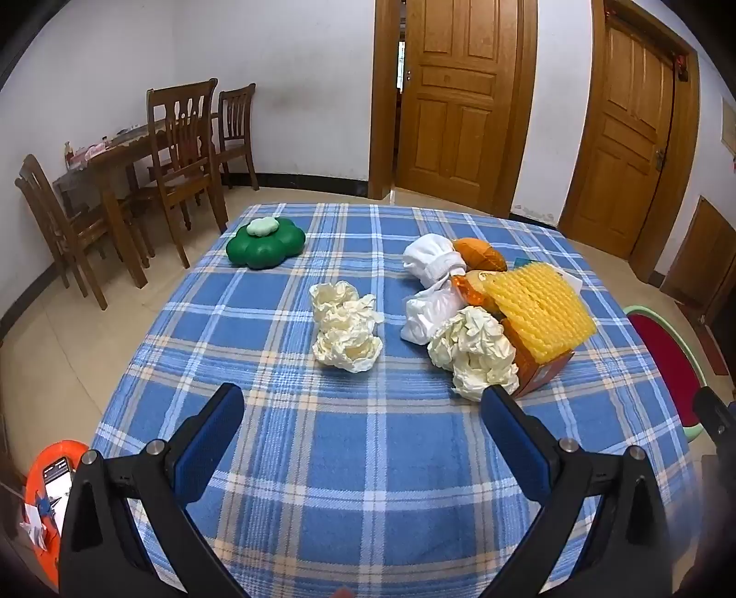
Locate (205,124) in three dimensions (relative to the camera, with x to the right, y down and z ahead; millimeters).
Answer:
(-807, -909, 1046)

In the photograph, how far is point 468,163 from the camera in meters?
1.745

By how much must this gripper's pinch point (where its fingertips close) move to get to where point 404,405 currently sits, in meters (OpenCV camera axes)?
(0.027, 0.035, 0.056)

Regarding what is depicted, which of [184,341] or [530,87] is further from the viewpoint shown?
[530,87]

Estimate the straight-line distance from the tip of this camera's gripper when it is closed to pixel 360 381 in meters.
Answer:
0.074

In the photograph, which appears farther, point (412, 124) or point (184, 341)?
point (412, 124)

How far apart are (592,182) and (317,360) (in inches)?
87.43

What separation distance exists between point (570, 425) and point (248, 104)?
2.442m

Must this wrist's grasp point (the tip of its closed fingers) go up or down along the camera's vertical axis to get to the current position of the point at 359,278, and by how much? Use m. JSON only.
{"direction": "up", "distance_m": 0.061}

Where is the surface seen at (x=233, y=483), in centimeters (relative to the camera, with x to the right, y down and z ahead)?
(-8.2, 11.2, 13.7)

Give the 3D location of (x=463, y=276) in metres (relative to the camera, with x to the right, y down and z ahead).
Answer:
(0.087, -0.025, 0.238)

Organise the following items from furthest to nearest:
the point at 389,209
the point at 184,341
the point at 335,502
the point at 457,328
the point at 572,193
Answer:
1. the point at 572,193
2. the point at 389,209
3. the point at 184,341
4. the point at 457,328
5. the point at 335,502

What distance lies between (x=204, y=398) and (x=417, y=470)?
15.9cm

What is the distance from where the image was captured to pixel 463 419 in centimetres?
17.7

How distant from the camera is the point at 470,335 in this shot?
0.167m

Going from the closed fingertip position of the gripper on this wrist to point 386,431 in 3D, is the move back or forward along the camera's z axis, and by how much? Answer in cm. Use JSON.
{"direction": "forward", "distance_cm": 4.1}

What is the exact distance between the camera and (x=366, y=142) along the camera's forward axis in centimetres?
168.8

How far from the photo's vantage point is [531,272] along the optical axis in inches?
7.66

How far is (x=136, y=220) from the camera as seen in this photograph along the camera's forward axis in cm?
117.3

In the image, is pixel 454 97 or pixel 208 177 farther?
pixel 454 97

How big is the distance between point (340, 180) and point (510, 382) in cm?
202.6

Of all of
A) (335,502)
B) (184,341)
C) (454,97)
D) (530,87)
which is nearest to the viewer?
(335,502)

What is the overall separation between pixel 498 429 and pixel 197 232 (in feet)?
6.415

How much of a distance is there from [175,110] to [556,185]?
2.128m

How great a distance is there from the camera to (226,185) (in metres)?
2.221

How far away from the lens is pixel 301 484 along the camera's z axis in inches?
5.59

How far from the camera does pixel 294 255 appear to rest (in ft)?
1.052
